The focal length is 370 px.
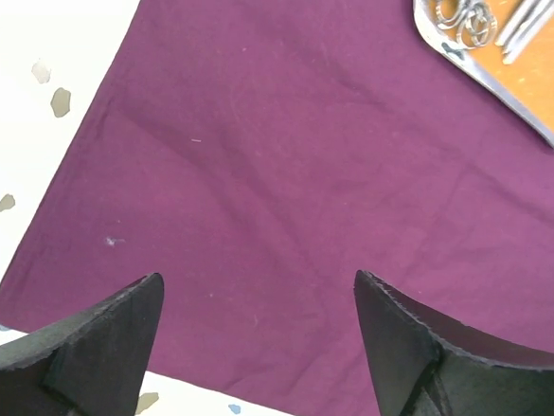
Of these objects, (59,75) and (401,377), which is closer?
(401,377)

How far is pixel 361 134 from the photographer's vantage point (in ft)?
1.047

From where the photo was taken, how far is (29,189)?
0.840 ft

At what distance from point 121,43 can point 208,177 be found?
11.0 centimetres

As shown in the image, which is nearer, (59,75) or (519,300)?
(59,75)

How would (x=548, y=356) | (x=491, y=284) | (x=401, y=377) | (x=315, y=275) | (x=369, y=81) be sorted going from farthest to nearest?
(x=491, y=284), (x=315, y=275), (x=369, y=81), (x=401, y=377), (x=548, y=356)

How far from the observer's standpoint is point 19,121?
0.247m

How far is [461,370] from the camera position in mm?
65

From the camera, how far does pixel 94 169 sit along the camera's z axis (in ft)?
0.871

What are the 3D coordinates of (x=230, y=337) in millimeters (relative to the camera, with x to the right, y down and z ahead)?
(-41, 114, 321)

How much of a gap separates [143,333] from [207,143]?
0.607 feet

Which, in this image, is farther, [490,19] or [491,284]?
[491,284]

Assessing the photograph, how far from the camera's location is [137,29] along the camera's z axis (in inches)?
10.12

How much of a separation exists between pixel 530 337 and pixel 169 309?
1.381ft

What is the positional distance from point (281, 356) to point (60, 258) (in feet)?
0.671

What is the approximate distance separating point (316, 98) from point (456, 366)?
0.264 metres

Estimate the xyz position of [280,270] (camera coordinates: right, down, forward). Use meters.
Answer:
(0.003, 0.055, 0.322)

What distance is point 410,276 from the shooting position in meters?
0.364

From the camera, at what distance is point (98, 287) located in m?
0.281

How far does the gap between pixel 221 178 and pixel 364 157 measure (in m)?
0.126

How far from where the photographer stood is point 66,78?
0.820 feet

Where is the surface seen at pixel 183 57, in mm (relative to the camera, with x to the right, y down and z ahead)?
(-68, -109, 268)

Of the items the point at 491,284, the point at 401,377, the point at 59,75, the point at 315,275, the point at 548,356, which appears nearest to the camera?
the point at 548,356
